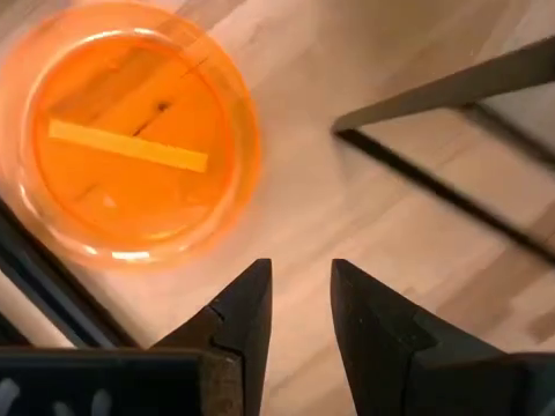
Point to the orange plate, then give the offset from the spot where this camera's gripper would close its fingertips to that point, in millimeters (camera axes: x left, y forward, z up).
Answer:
(131,199), offset (102, 129, 25)

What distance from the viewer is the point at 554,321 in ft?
0.91

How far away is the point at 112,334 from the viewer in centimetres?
24.8

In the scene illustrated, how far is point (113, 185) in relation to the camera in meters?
0.24

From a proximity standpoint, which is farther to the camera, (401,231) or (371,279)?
(401,231)

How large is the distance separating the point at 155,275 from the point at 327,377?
0.471 ft

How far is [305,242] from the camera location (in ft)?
0.83

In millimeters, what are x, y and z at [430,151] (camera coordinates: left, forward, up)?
(-101, 248, 37)

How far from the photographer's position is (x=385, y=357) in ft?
0.22

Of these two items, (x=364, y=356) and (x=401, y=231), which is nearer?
(x=364, y=356)

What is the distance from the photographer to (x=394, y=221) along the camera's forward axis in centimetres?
25.4

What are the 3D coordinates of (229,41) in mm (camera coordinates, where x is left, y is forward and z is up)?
(29, 227, 101)

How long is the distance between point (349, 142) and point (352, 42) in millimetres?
61

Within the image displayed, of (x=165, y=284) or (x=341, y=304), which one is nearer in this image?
(x=341, y=304)

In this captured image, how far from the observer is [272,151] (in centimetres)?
24.0

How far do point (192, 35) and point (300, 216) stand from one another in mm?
130

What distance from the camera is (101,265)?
0.24 m

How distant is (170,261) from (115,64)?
12.8 centimetres
